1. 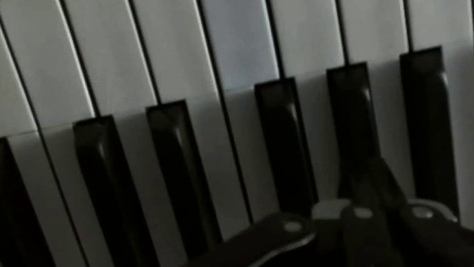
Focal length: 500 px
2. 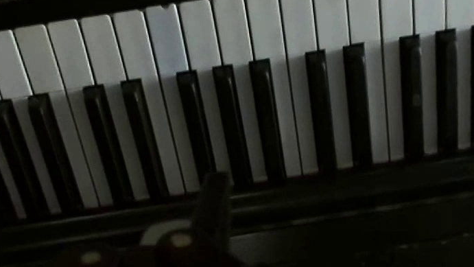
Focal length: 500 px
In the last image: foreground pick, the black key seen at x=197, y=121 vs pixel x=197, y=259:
pixel x=197, y=259
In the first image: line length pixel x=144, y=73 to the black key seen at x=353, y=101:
77 millimetres
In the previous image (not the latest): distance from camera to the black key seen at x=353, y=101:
180 millimetres
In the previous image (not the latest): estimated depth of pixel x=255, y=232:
117 millimetres
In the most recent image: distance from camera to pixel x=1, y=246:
398 millimetres
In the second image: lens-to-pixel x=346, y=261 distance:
332 millimetres
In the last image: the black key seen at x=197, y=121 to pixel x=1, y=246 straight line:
180 millimetres
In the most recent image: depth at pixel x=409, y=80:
366 millimetres
